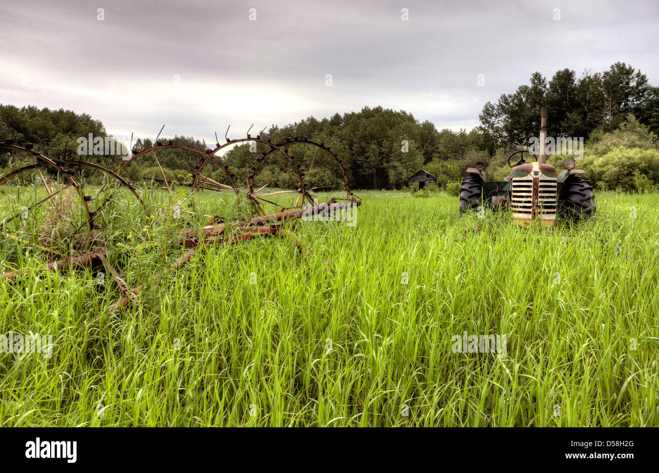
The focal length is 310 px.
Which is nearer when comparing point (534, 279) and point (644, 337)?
point (644, 337)

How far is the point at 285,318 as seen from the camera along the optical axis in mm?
2262

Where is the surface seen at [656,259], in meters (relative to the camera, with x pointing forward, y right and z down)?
(3.37, 3.50, 0.24)

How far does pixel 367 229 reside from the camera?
15.9 feet

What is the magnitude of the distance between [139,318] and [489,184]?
637 centimetres

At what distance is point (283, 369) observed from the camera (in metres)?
1.89

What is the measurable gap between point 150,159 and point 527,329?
5186mm

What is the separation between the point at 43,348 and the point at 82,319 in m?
0.52

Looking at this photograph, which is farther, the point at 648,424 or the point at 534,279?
the point at 534,279

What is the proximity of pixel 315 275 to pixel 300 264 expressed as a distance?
42 cm

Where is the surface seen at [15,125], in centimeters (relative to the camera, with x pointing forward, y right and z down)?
(1902, -1897, -669)

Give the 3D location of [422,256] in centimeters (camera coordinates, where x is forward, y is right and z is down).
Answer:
(357, 106, 22)

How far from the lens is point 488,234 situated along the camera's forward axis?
4527 mm

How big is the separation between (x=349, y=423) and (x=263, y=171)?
1002 cm

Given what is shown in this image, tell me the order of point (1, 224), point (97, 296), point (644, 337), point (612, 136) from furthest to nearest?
point (612, 136)
point (1, 224)
point (97, 296)
point (644, 337)

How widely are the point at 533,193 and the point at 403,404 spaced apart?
4357mm

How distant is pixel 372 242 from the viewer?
423 cm

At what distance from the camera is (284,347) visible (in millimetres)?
2002

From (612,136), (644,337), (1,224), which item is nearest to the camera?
(644,337)

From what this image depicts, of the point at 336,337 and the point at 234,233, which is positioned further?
the point at 234,233

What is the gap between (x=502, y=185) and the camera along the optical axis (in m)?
6.25

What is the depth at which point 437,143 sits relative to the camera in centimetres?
3888

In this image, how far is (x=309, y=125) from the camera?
22438mm
